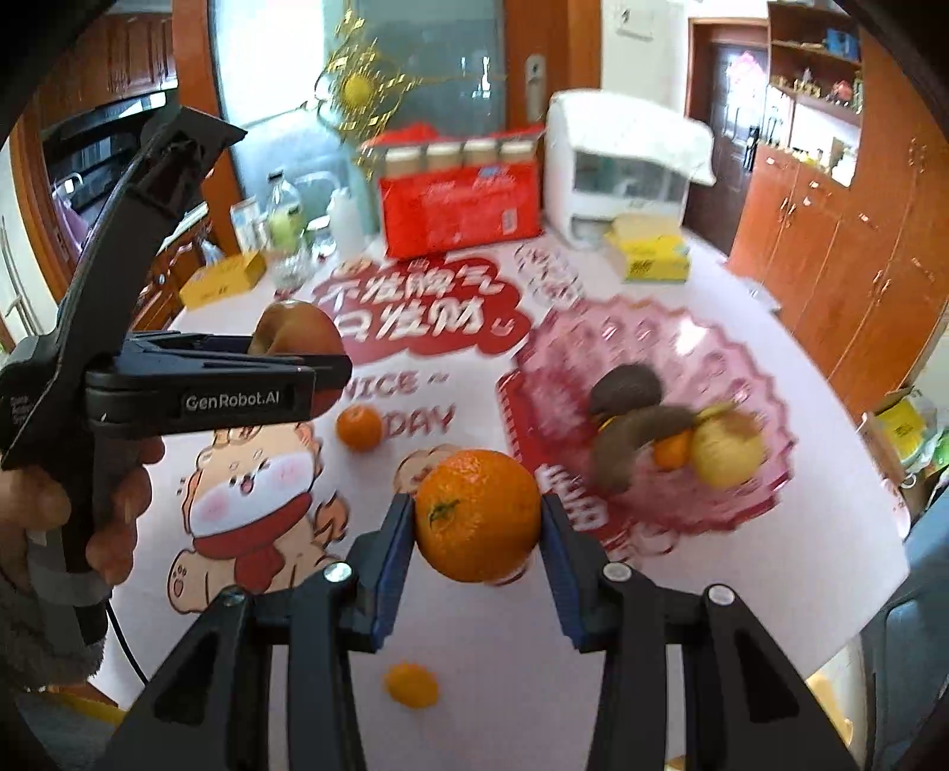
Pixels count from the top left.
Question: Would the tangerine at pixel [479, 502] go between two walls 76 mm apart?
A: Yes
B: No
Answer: A

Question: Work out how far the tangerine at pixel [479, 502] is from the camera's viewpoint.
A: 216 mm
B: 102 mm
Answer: B

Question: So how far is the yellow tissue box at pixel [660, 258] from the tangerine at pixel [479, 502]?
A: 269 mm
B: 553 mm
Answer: B

